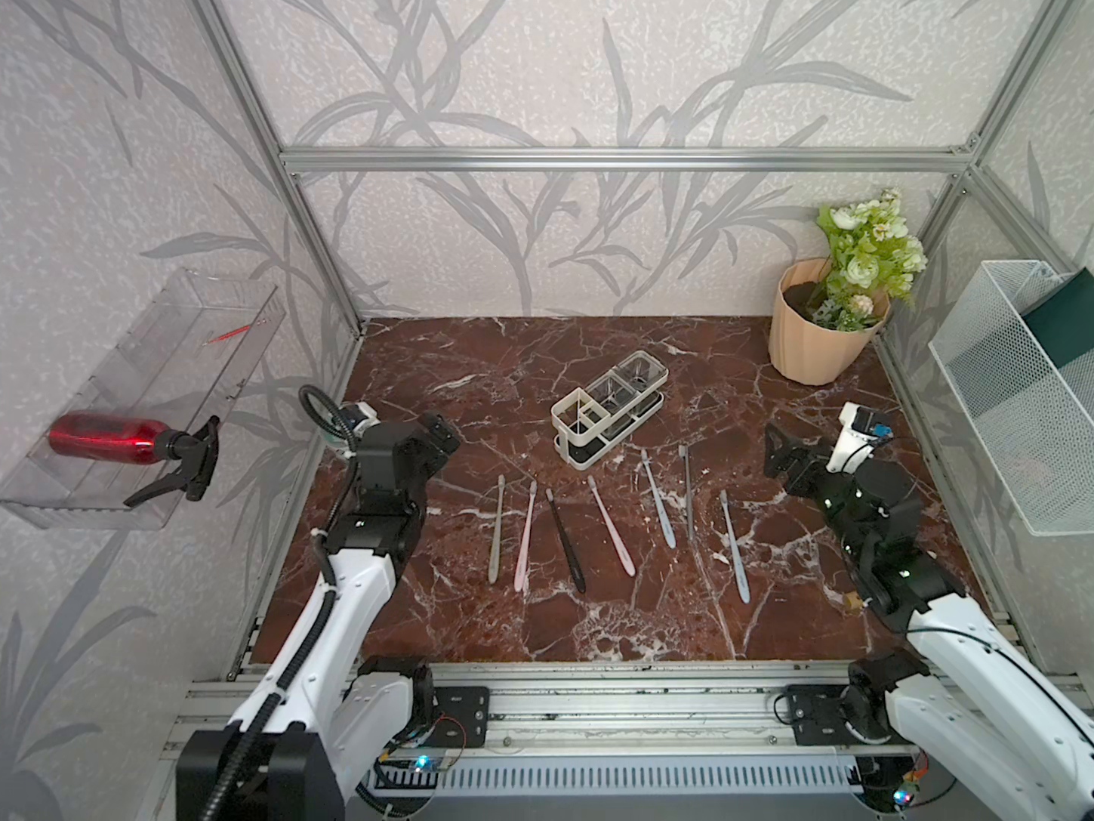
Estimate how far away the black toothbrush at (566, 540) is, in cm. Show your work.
Edges: (547, 487), (585, 592)
Physical span: about 18.1 cm
Span in the image = sqrt((585 - 547)^2 + (592 - 487)^2) = 112 px
Focal length: about 560 px
Distance = focal length * physical span / span in the image = 560 * 18.1 / 112 = 90.5 cm
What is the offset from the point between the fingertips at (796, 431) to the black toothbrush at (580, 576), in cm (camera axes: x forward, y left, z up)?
7.1, 31.3, -23.6
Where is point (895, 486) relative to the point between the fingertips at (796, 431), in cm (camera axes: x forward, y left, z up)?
-21.1, -3.0, -3.5
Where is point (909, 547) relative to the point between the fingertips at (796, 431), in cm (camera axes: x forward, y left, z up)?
-18.4, -5.9, -10.9
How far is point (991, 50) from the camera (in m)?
0.848
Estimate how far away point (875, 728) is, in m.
0.677
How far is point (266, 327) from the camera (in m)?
0.770
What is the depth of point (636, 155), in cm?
97.5
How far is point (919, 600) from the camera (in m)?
0.563
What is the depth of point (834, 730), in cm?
73.7
